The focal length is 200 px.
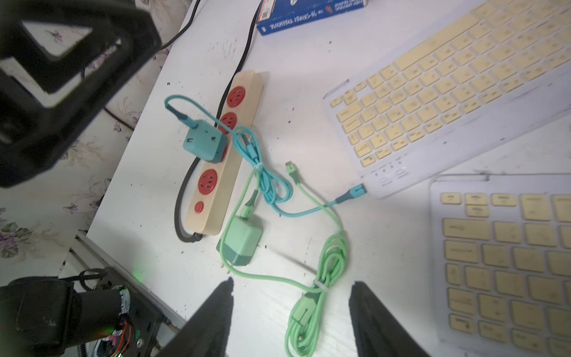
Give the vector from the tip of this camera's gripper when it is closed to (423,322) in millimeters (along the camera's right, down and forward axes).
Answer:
(109, 60, 67)

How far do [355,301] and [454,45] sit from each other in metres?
0.27

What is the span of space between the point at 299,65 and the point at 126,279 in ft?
1.51

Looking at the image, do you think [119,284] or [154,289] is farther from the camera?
[119,284]

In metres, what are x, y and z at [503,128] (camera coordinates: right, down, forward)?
(0.190, -0.040, 0.176)

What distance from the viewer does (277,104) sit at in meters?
0.32

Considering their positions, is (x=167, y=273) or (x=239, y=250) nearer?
(x=239, y=250)

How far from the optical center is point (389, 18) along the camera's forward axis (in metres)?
0.27

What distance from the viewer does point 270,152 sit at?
11.61 inches

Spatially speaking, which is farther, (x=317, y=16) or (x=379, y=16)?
(x=317, y=16)

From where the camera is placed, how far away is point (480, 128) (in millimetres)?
183

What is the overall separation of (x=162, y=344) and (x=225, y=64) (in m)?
0.47

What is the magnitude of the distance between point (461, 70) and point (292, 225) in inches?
9.32

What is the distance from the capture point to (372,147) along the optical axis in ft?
0.74

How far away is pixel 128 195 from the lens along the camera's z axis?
0.45 m

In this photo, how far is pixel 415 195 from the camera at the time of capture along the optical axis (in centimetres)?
19.2

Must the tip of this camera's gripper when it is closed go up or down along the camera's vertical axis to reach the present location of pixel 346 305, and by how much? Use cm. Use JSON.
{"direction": "down", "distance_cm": 6.4}

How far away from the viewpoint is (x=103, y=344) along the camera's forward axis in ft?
1.03

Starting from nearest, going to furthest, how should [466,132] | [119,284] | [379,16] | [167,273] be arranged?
[466,132]
[379,16]
[167,273]
[119,284]

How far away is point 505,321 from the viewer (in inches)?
5.57

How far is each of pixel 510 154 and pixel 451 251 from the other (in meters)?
0.09

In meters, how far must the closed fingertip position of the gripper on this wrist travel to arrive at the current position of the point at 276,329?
0.16

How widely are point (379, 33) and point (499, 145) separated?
19.3 centimetres

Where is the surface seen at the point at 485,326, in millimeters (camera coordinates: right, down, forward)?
(144, 101, 145)

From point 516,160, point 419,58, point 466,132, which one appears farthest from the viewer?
point 419,58

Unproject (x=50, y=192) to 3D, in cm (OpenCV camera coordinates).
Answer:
(-55.3, 3.3, 46.6)

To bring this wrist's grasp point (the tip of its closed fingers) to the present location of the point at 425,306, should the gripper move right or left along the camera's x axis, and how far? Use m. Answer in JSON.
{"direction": "right", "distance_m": 0.113}
